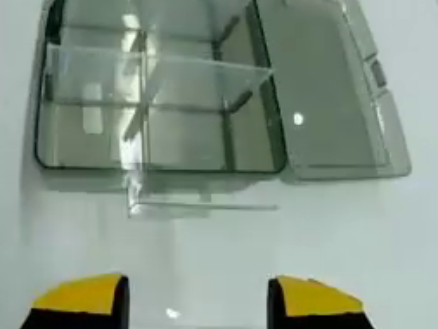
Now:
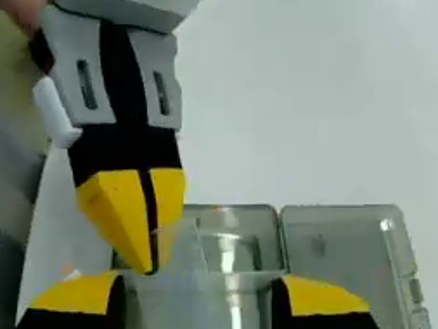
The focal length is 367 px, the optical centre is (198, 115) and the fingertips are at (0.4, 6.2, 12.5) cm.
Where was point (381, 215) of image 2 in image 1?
out of view
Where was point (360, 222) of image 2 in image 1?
out of view
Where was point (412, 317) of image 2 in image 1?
[377, 102]
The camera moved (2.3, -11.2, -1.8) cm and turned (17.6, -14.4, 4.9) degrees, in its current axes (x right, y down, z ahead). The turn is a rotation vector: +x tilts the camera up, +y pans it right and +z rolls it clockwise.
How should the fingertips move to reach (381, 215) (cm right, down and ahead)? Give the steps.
Match in image 1: out of view, so can't triangulate
Estimated depth ≈ 27.6 cm
Right of the camera ≈ 15.6 cm
Down from the camera ≈ 8.5 cm
From the fingertips = (right, down, depth) − fingertips = (15.6, 8.5, 27.6) − (0.4, 6.2, 12.5) = (15.2, 2.3, 15.1) cm
Would closing now pinch that exact spot? no
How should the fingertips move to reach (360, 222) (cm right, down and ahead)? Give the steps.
Match in image 1: out of view, so can't triangulate
Estimated depth ≈ 27.5 cm
Right of the camera ≈ 13.5 cm
Down from the camera ≈ 8.9 cm
From the fingertips = (right, down, depth) − fingertips = (13.5, 8.9, 27.5) − (0.4, 6.2, 12.5) = (13.1, 2.7, 15.0) cm
Would closing now pinch that exact spot? no
